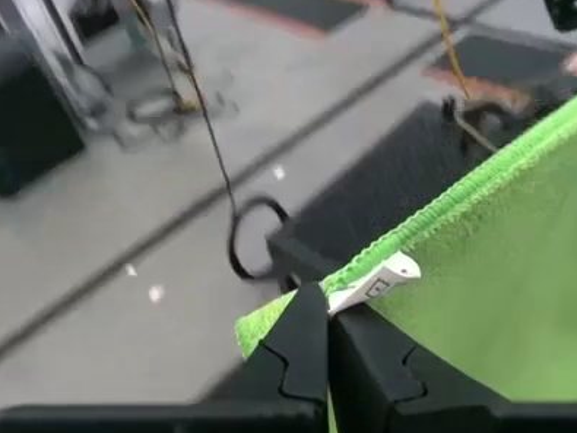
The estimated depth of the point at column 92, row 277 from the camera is 6 feet.
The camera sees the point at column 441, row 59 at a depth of 8 feet.
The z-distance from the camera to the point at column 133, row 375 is 5 feet.
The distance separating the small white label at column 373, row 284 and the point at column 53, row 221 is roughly 8 feet.
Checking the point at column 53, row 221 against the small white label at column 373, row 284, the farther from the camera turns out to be the point at column 53, row 221.
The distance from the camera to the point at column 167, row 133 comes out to 8 feet.
